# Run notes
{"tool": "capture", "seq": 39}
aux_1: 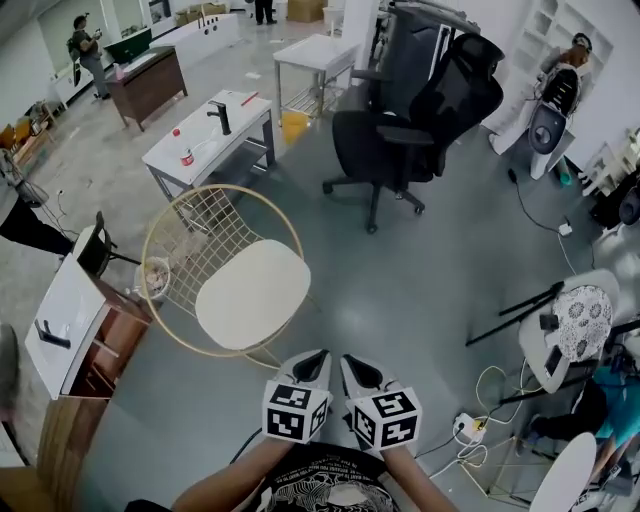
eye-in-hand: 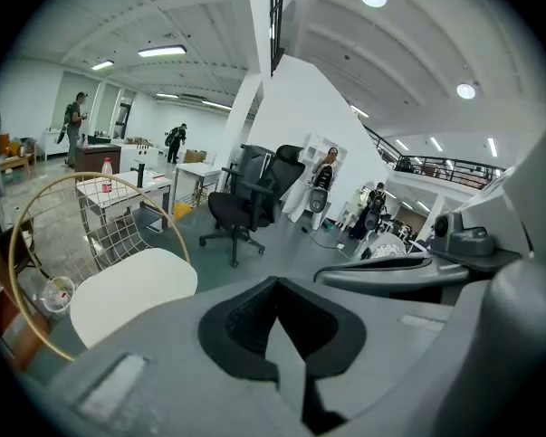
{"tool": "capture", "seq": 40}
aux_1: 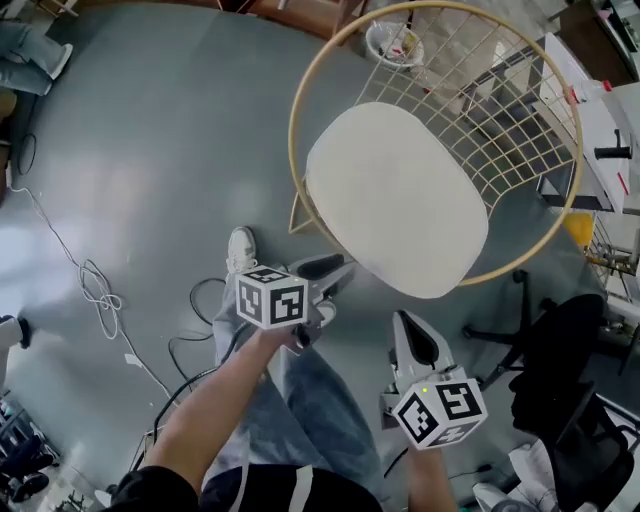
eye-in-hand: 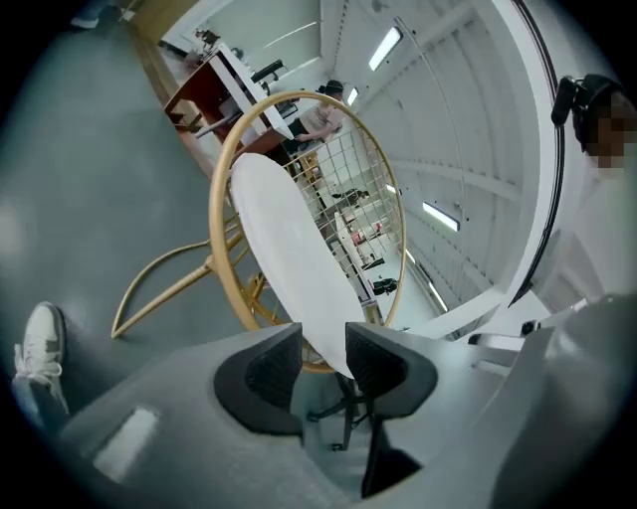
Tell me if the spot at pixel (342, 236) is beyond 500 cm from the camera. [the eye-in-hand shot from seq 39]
no

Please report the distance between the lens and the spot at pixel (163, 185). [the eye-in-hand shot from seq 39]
~95 cm

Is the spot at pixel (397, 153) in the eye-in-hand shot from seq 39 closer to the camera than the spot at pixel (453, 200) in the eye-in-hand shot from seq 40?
no

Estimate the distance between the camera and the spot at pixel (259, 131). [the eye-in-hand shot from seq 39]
~271 cm

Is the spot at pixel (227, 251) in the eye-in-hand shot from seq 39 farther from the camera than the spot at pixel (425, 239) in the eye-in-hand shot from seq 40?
no

